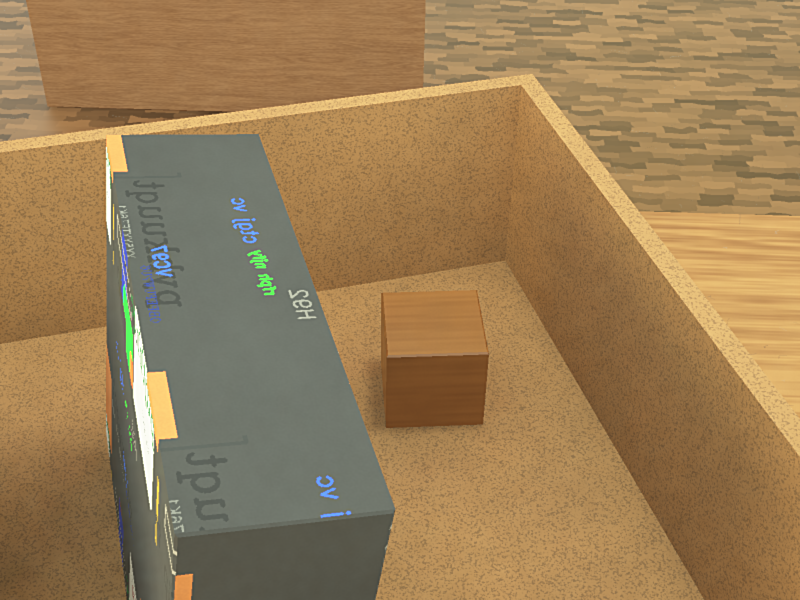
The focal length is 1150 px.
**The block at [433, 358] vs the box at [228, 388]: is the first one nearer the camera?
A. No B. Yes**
A

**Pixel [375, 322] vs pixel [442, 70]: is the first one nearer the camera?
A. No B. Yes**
B

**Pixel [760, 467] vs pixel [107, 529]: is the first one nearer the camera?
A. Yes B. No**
A

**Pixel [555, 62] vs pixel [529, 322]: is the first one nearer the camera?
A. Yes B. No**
B

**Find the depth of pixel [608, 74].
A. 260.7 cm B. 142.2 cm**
A

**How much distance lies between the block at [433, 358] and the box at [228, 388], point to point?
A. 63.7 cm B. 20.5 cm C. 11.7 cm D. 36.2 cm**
B

